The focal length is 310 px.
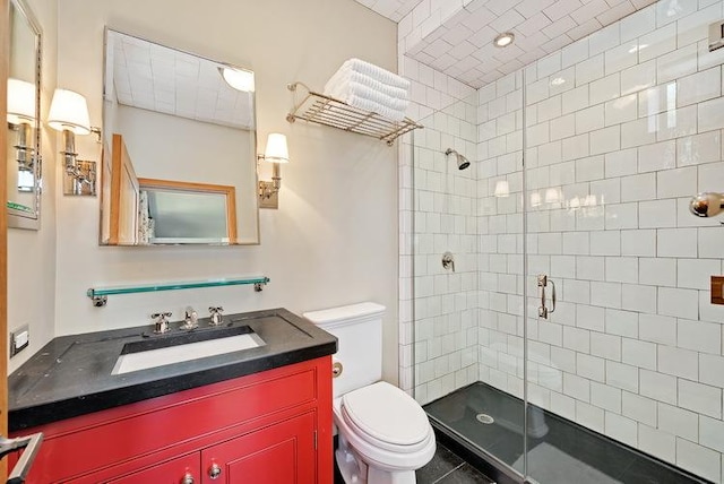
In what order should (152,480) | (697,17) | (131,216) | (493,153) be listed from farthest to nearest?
(493,153) → (697,17) → (131,216) → (152,480)

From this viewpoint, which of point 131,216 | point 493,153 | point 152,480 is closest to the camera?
point 152,480

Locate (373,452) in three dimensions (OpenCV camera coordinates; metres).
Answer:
(0.05, 0.85, 1.27)

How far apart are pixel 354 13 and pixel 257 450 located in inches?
91.5

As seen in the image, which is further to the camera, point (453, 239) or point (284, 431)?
point (453, 239)

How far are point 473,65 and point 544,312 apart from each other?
182 cm

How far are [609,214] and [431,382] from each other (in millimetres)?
1603

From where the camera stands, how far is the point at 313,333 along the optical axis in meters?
1.29

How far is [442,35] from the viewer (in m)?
1.94

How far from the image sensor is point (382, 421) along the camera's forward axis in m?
1.38

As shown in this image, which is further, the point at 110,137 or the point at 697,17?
the point at 697,17

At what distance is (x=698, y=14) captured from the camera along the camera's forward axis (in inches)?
61.9

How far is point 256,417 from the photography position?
103 centimetres

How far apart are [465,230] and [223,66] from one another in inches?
76.8

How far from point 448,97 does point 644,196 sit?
1418mm

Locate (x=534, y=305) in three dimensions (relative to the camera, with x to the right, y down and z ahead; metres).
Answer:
(1.23, 0.46, 2.23)

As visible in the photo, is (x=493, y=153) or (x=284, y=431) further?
(x=493, y=153)

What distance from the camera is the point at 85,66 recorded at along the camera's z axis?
124 centimetres

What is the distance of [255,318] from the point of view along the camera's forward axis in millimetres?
1507

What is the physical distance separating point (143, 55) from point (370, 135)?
3.89 feet

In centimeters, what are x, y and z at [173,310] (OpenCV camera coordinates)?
(-83, 30, 139)

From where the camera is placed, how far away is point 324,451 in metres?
1.19

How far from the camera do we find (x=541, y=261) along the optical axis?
2.21 metres
